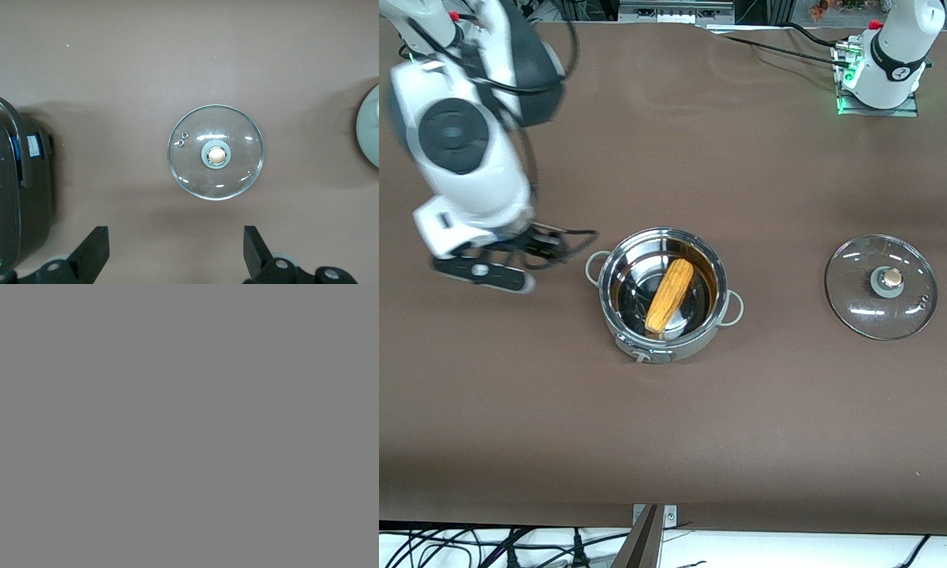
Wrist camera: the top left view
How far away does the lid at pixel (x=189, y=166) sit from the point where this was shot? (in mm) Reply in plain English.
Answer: From the viewpoint of this photo, the lid at pixel (x=189, y=166) is 577 millimetres away.
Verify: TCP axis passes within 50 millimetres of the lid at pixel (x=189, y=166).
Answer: yes
